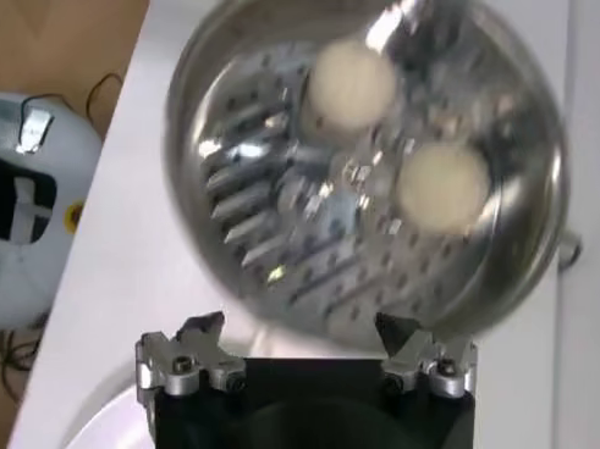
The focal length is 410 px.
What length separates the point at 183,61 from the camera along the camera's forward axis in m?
0.277

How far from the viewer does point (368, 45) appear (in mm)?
339

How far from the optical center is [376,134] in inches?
14.52

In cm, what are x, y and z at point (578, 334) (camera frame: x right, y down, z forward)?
(33.6, 13.3, 49.9)

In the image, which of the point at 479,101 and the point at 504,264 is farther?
the point at 479,101

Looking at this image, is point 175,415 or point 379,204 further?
point 379,204

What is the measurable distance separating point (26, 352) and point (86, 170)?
54.6 cm

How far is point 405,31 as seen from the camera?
14.79 inches

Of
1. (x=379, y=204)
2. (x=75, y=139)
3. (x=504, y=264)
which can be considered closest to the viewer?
(x=504, y=264)

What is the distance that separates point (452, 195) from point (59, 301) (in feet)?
1.369

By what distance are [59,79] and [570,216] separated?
1373 mm

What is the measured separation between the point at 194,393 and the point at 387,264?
0.775ft

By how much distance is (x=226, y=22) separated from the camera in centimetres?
29.6

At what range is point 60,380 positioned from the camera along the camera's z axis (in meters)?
0.417

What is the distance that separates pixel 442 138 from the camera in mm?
375

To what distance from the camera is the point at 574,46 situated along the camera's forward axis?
0.610 meters

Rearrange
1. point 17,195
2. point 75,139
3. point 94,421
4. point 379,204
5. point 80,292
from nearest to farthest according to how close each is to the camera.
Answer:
point 379,204 < point 94,421 < point 80,292 < point 17,195 < point 75,139

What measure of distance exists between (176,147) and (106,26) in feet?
4.242

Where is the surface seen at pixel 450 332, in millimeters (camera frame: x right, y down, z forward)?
(107, 77, 293)

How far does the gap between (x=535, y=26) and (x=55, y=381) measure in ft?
2.597

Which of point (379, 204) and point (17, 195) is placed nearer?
point (379, 204)

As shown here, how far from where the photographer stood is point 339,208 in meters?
0.350

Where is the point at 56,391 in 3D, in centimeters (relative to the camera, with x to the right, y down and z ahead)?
(-25.9, 17.8, 41.5)
